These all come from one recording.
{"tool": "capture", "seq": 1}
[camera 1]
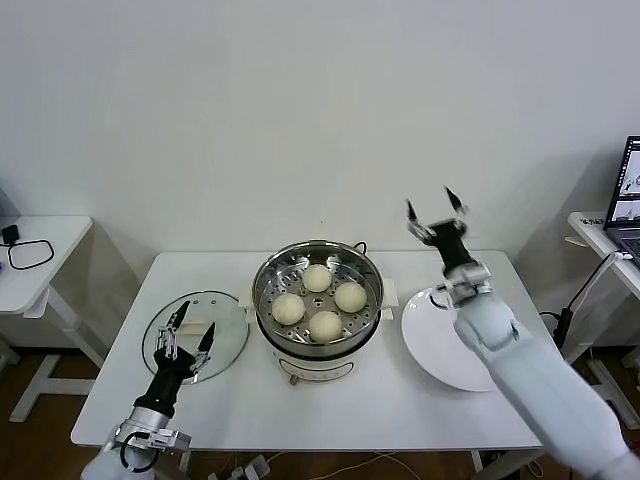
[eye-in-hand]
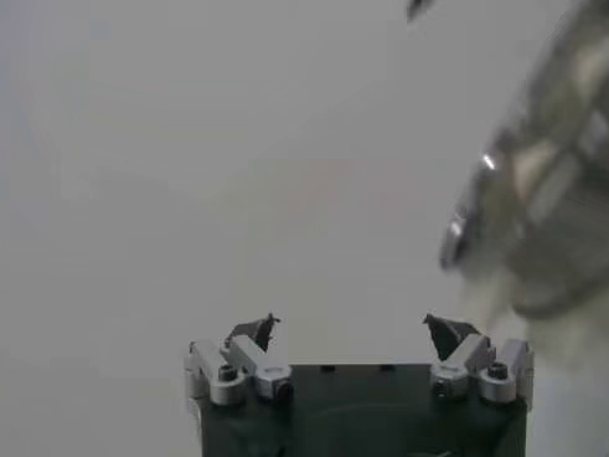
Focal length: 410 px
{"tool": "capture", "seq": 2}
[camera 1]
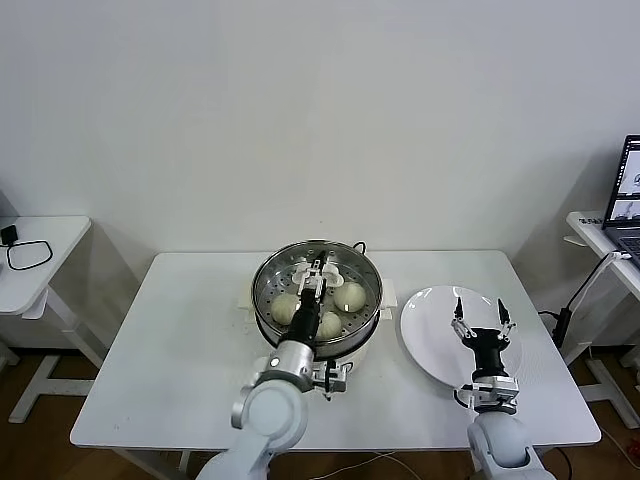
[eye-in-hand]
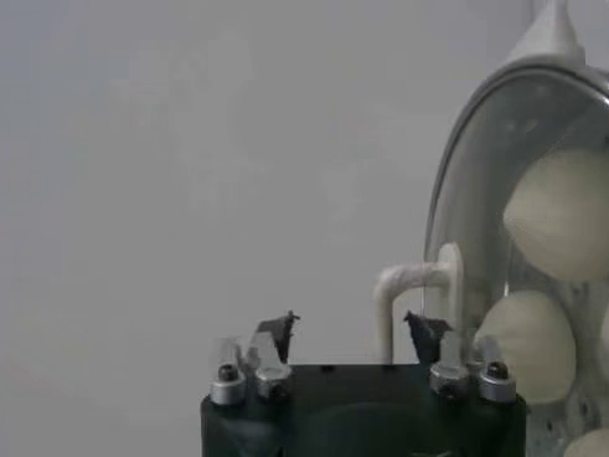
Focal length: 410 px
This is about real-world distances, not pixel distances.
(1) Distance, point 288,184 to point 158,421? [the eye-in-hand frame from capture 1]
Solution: Going straight from point 288,184 to point 158,421 covers 15.7 inches.
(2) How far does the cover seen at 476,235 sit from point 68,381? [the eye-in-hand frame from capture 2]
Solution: In the real scene, point 68,381 and the cover seen at 476,235 are separated by 19.7 inches, point to point.
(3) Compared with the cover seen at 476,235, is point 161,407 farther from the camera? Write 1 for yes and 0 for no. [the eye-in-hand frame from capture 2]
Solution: 1
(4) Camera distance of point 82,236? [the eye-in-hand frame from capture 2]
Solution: Measured from the camera, point 82,236 is 21.2 inches away.
